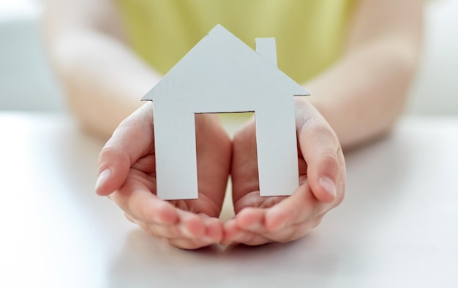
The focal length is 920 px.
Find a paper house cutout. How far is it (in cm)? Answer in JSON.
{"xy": [225, 92], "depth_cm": 58.5}
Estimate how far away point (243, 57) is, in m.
0.589
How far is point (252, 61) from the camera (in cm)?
58.9
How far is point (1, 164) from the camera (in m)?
0.786
